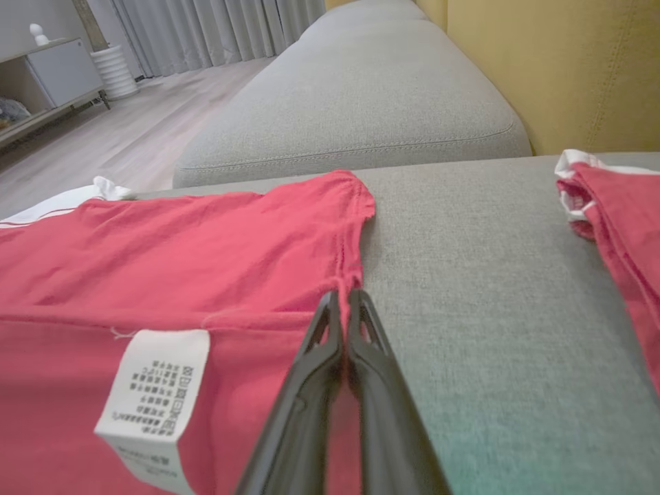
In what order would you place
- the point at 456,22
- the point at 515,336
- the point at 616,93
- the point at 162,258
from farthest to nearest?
the point at 456,22, the point at 616,93, the point at 162,258, the point at 515,336

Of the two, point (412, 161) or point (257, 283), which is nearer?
point (257, 283)

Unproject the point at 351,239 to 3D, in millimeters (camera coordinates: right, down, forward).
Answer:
(13, -5, 204)

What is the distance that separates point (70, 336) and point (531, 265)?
0.238 m

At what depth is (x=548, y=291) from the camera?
0.556 ft

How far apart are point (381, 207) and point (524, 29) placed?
1.573 ft

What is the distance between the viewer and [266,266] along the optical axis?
0.670ft

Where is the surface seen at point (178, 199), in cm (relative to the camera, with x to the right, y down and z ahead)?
(-12.9, -4.1, 29.6)

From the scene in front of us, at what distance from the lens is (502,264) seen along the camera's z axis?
190mm

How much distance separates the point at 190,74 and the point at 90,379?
3.836 m

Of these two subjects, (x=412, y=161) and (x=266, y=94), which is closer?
(x=412, y=161)

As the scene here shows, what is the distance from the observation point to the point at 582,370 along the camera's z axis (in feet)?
0.440

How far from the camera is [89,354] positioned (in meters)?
0.151

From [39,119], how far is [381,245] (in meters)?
2.775

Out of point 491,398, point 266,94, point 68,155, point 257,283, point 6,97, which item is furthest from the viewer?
point 6,97

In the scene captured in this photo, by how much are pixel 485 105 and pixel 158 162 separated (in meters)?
1.485

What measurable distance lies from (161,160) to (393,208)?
63.87 inches

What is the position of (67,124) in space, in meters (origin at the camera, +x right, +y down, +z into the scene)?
(-1.938, -0.906, 2.584)

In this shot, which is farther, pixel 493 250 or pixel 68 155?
pixel 68 155

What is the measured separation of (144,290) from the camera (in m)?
0.206

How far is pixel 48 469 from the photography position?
0.419 ft

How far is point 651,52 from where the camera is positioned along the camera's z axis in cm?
32.8

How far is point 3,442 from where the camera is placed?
0.136m
